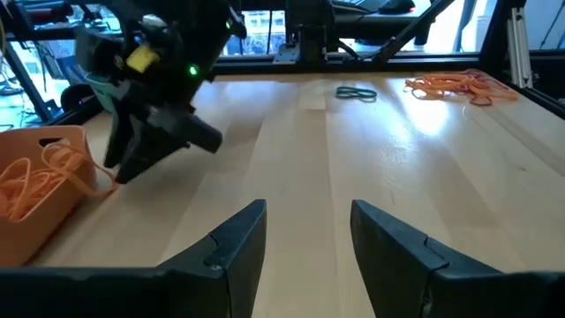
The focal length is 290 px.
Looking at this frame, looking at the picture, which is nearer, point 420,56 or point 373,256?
point 373,256

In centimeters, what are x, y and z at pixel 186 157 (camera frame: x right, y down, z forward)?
(-11.9, -0.5, 34.4)

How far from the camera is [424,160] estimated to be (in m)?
0.32

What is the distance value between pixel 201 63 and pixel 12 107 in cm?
340.0

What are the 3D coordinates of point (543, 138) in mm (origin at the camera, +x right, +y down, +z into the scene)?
(315, -29, 346)

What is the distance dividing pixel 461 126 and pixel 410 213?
7.85 inches

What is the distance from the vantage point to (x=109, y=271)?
0.04 metres

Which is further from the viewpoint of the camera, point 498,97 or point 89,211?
point 498,97

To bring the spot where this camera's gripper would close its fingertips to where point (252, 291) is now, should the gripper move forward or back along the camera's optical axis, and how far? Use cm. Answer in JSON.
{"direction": "back", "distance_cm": 2.9}

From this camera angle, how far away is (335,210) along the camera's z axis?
25.9 centimetres

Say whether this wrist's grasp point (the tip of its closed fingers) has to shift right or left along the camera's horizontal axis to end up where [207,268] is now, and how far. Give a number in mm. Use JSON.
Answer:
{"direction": "left", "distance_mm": 26}

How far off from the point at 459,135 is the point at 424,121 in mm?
51

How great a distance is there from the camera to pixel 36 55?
8.807ft

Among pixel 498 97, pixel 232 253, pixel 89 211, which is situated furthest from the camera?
pixel 498 97

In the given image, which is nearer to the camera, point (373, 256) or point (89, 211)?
point (373, 256)

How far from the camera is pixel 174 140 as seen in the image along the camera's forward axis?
11.00 inches

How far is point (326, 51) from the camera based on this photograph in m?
0.60

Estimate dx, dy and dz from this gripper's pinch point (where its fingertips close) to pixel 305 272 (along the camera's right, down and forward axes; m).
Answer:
(0.005, 0.061, 0.098)

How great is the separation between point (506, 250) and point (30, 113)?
10.939ft

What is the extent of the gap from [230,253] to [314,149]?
0.29m

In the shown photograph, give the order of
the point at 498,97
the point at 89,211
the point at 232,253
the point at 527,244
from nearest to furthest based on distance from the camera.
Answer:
the point at 232,253 < the point at 527,244 < the point at 89,211 < the point at 498,97

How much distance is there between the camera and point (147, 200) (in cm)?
28.2

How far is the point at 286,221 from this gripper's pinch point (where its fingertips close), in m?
0.15

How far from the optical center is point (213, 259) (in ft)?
0.20

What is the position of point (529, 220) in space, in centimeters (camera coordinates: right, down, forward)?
(20.6, 4.9, 23.9)

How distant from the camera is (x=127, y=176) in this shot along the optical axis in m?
0.28

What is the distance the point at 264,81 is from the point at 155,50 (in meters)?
0.34
